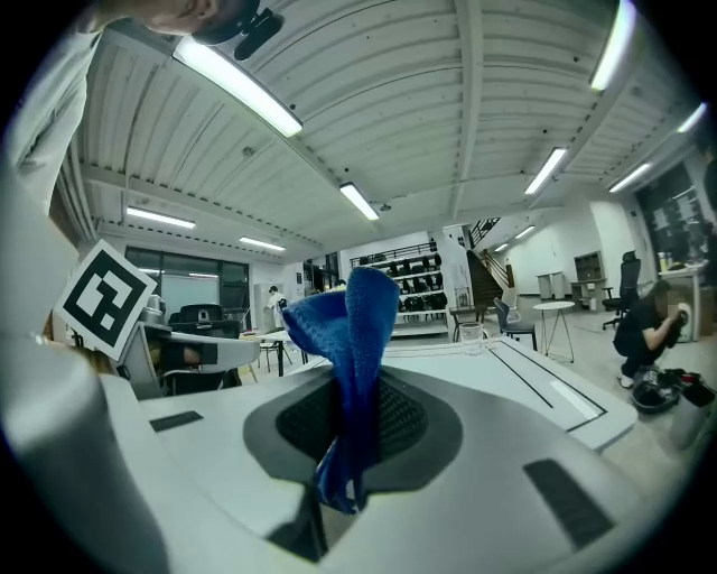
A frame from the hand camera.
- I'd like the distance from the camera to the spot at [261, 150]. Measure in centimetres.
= 154.0
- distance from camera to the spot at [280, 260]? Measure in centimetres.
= 501.4
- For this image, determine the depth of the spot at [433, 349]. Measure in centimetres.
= 61.0
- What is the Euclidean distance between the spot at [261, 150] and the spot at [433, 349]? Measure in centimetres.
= 252.6
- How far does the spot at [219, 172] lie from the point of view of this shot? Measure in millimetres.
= 1626
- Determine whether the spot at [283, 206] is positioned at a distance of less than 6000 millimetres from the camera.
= Yes
